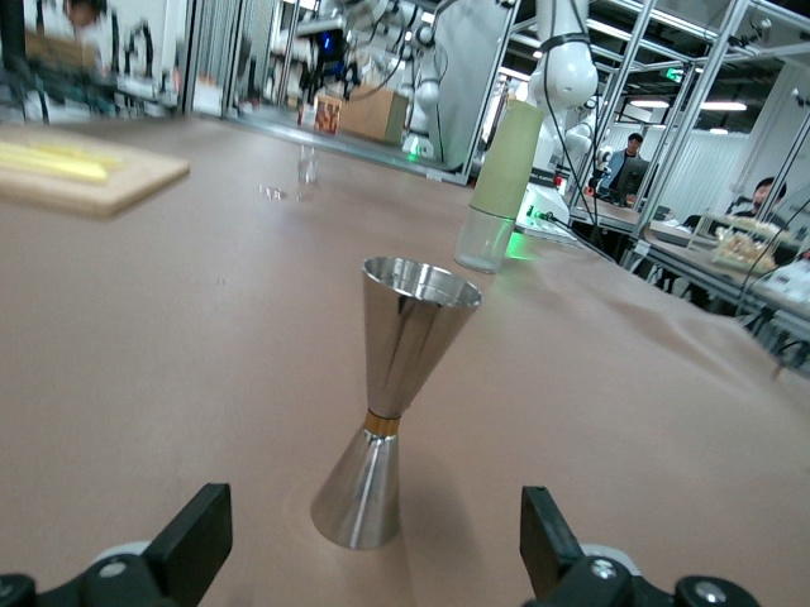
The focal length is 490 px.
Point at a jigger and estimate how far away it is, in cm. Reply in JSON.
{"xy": [420, 304], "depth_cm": 17.2}
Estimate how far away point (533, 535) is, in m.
0.13
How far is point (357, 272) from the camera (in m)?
0.55
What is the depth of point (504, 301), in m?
0.60
